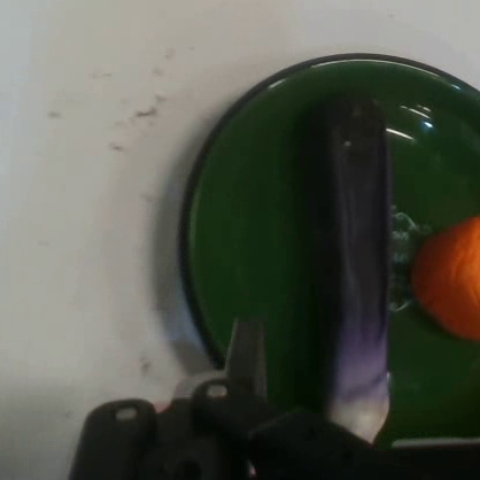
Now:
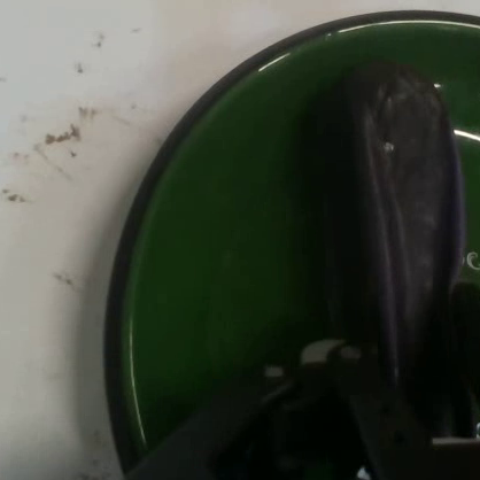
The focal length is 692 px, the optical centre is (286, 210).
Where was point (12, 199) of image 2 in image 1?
[116, 148]
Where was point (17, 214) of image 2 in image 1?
[120, 158]
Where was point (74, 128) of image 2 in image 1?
[153, 108]
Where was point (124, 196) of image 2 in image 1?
[182, 152]
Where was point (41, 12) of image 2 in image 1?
[134, 33]
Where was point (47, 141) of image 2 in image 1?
[137, 115]
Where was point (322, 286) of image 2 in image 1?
[297, 214]
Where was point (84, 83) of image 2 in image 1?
[159, 81]
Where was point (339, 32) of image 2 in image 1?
[320, 65]
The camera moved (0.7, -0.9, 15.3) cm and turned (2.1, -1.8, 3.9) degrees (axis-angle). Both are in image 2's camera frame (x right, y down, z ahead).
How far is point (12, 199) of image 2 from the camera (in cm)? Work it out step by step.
Match in image 1: (116, 148)
Lens distortion: small
Without the rotation = (116, 148) rotated by (-2.1, 1.8, -3.9) degrees = (136, 185)
Parallax in x = 136 - 12 = 124 px
Pixels from centre = 136 - 286 = -150 px
Depth = (focal length * move right - pixels from centre * move ahead) / parallax = (692 * 0.7 - (-150) * 15.3) / 124 = (484.4 - (-2295)) / 124 = 2779.4 / 124 = 22.4 cm
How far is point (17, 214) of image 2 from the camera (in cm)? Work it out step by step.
Match in image 1: (120, 158)
Lens distortion: small
Without the rotation = (120, 158) rotated by (-2.1, 1.8, -3.9) degrees = (141, 194)
Parallax in x = 141 - 17 = 124 px
Pixels from centre = 141 - 286 = -145 px
Depth = (focal length * move right - pixels from centre * move ahead) / parallax = (692 * 0.7 - (-145) * 15.3) / 124 = (484.4 - (-2218.5)) / 124 = 2702.9 / 124 = 21.8 cm
